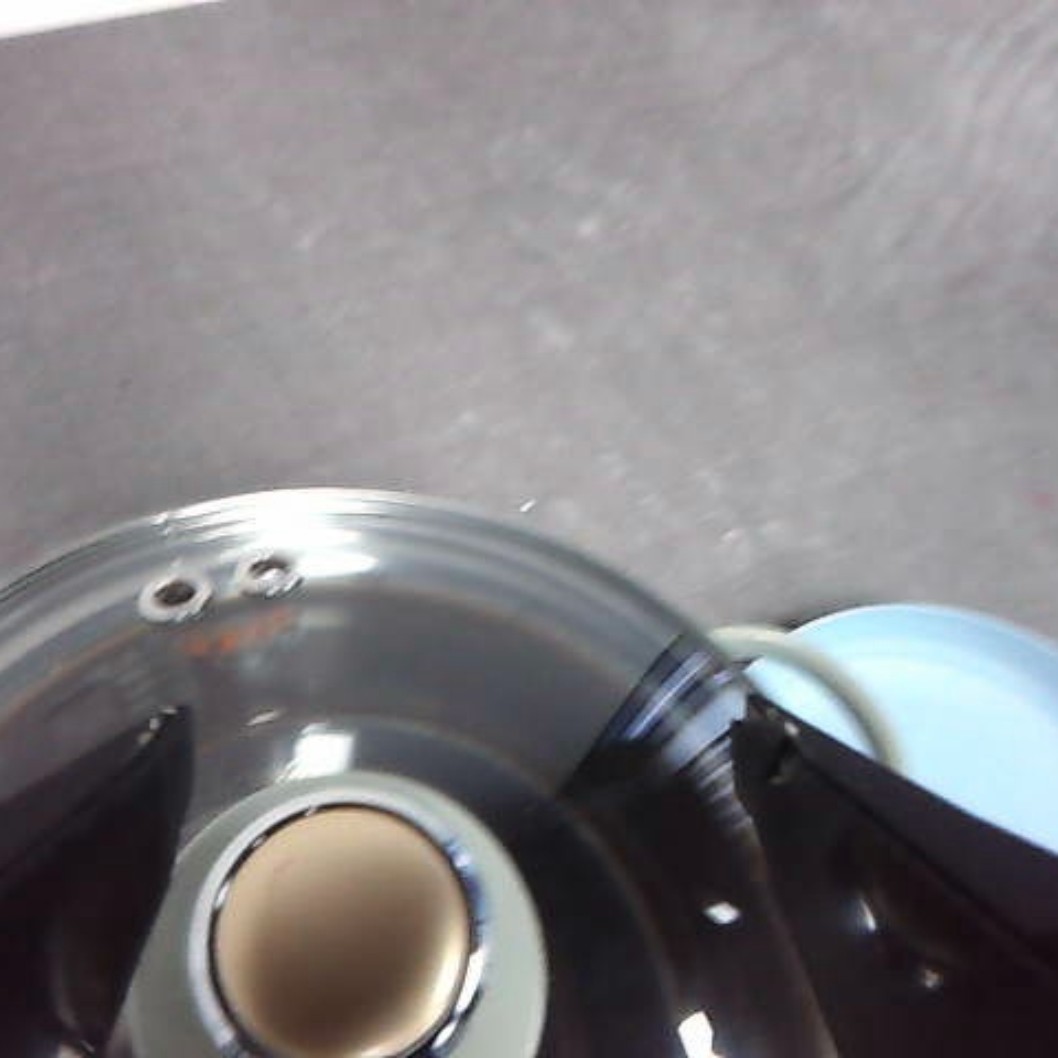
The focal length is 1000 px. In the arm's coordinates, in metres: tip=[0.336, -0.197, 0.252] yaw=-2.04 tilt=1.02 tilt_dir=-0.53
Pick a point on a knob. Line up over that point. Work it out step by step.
Knob: pixel (344, 937)
Going straight down, the gripper lands at: (444, 897)
Gap right in the picture: about -0.016 m
Gap up in the picture: about -0.007 m
Picture right, in the arm's axes = (cos(yaw), sin(yaw)) = (cos(-2.04), sin(-2.04)) = (-0.452, -0.892)
Picture up, in the arm's axes = (-sin(yaw), cos(yaw)) = (0.892, -0.452)
Move = gap right * picture right + gap up * picture up = -0.016 * (-0.452, -0.892) + (-0.007) * (0.892, -0.452) = (0.001, 0.017) m
Goal = tip + move = (0.336, -0.197) + (0.001, 0.017) = (0.337, -0.180) m
Length of the move = sqrt(0.001^2 + 0.017^2) = 0.017 m
Lined up already (within 0.02 m)? 0.017 < 0.02, so yes
